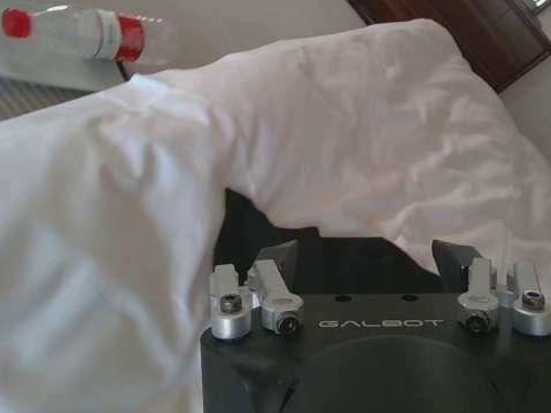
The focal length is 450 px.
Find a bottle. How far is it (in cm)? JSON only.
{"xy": [90, 33], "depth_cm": 55.0}
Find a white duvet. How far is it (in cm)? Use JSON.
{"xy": [365, 131], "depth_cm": 65.1}
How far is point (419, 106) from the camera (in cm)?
89.5
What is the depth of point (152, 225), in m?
0.299
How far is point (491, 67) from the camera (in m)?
3.014
